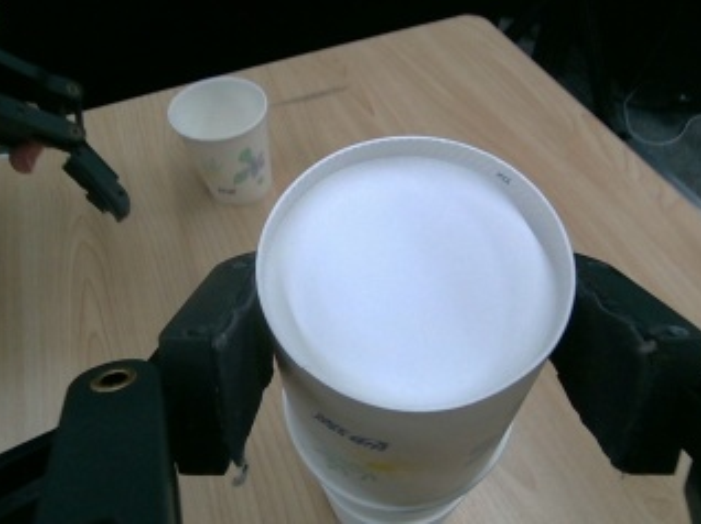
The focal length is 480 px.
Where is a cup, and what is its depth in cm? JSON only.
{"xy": [219, 108], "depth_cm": 37.9}
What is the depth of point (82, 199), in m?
0.407
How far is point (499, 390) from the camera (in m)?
0.071
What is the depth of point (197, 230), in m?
0.386
